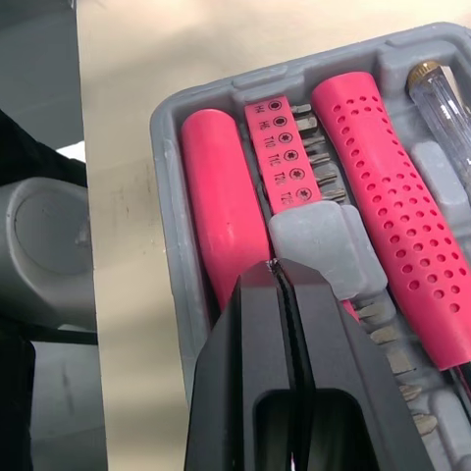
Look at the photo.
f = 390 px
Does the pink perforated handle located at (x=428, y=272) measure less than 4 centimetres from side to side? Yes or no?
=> yes
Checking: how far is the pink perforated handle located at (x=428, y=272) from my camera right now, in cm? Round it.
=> 11
